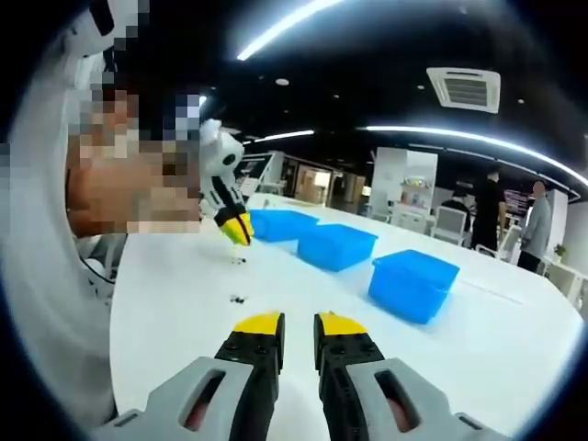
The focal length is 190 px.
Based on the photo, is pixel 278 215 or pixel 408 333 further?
pixel 278 215

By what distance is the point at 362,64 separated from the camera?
177.6cm

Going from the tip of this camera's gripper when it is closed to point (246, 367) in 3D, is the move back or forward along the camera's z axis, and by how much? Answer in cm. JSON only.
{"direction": "back", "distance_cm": 7.3}

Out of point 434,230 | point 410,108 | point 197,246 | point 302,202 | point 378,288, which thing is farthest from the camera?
point 410,108

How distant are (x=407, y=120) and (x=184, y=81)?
4.238 m

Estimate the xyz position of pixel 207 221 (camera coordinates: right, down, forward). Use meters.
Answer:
(-0.266, 0.000, 0.519)

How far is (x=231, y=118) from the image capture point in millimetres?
4296

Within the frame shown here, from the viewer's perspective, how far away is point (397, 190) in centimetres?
413.8

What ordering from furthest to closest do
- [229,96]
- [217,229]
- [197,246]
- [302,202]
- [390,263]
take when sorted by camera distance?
[229,96], [302,202], [217,229], [197,246], [390,263]

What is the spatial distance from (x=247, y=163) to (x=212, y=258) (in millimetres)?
635

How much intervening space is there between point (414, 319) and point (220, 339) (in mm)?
232

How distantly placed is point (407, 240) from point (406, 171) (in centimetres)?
359.6

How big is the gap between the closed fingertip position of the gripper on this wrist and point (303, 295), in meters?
0.129

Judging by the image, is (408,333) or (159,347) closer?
(159,347)

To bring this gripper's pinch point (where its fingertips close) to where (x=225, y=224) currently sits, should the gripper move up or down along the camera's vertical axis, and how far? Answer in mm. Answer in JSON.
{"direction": "up", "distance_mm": 51}

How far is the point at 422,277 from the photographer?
31.8 cm

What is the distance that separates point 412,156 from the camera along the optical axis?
348.2 centimetres

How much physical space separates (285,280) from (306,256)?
105 millimetres

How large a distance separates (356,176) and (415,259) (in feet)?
14.661

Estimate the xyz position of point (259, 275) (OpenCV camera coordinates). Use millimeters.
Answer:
(-60, 81, 283)

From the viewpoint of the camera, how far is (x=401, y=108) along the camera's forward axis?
2552mm

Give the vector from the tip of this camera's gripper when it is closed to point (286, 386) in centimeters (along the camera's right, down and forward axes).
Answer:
(-2.1, 7.0, -2.0)

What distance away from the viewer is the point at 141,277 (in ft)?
0.633

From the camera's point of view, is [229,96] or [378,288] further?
[229,96]

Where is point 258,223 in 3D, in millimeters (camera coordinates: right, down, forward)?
(-98, 5, 469)

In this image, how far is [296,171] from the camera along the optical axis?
472.6 centimetres

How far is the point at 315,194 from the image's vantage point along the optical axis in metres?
4.713
